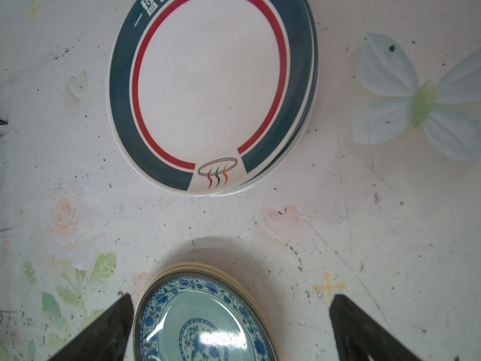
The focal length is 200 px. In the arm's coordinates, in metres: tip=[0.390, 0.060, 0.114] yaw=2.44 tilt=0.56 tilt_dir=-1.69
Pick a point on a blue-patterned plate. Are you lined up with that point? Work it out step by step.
Blue-patterned plate: pixel (197, 322)
Where the gripper would land: (265, 246)
Offset right in the picture ≈ -0.064 m
Offset up in the picture ≈ -0.070 m
Picture right, in the arm's axes = (cos(yaw), sin(yaw)) = (cos(2.44), sin(2.44)) = (-0.764, 0.645)
Picture up, in the arm's axes = (-sin(yaw), cos(yaw)) = (-0.645, -0.764)
Move = offset right × picture right + offset up × picture up = -0.064 × (-0.764, 0.645) + (-0.070) × (-0.645, -0.764) = (0.094, 0.012) m
Goal = tip + move = (0.390, 0.060) + (0.094, 0.012) = (0.484, 0.072) m
Length of the move = √(0.094² + 0.012²) = 0.095 m
Lined up (within 0.02 m)? 0.095 ≥ 0.02, so no
